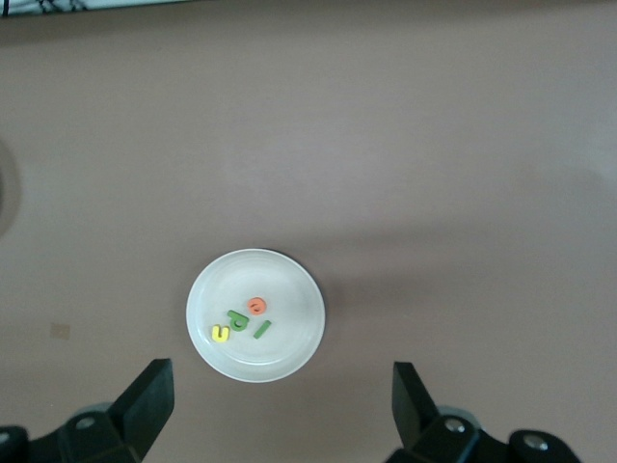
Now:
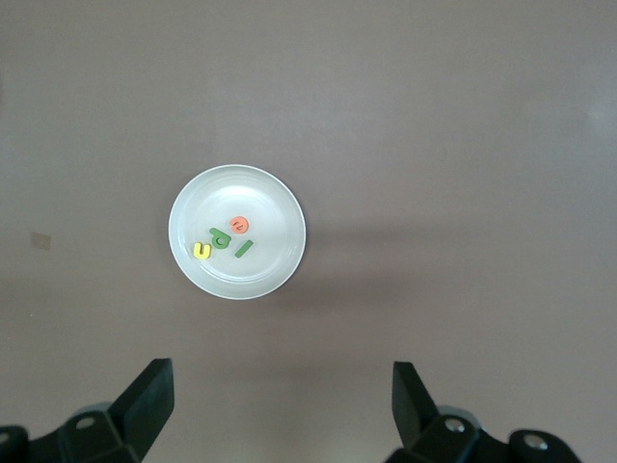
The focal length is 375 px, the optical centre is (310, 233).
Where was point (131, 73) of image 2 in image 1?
[144, 165]
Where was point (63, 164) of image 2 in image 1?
[80, 255]
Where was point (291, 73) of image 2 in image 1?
[300, 154]
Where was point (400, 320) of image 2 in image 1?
hidden
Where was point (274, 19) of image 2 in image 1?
[280, 105]
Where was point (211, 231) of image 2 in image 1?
[229, 313]
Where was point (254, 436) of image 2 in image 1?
out of view
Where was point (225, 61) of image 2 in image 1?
[234, 147]
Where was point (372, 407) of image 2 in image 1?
out of view
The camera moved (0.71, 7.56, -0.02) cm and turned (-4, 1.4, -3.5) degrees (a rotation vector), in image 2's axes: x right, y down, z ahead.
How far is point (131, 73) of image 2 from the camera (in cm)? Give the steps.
Match in image 1: (144, 165)
Lens distortion: small
With the camera's turn undone = (144, 165) rotated by (4, -1.4, 3.5) degrees = (136, 126)
Disparity in y = 126 - 73 = 53 px
Pixels from centre = 126 - 233 = -107 px
Depth = (focal length * move down - pixels from centre * move ahead) / disparity = (375 * 7.56 - (-107) * (-0.02)) / 53 = (2835 - 2.14) / 53 = 2832.86 / 53 = 53.5 cm
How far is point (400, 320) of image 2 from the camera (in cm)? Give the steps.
Match in image 1: hidden, so can't triangulate
Depth: about 58.5 cm
